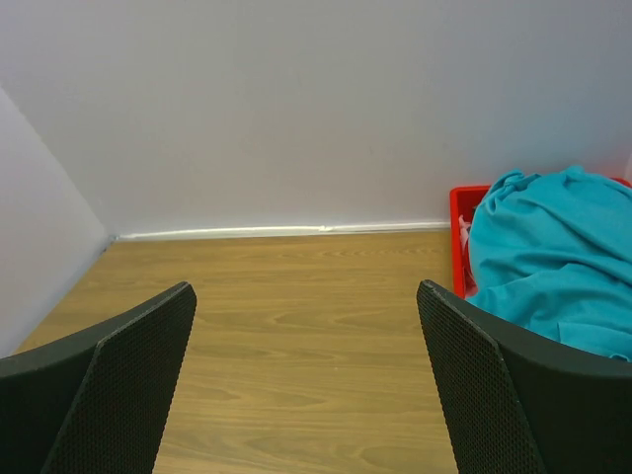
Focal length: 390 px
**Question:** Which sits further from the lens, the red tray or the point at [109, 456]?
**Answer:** Of the pair the point at [109, 456] and the red tray, the one farther out is the red tray.

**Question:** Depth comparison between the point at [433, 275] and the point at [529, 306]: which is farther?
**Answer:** Comparing the point at [433, 275] with the point at [529, 306], the object at greater depth is the point at [433, 275].

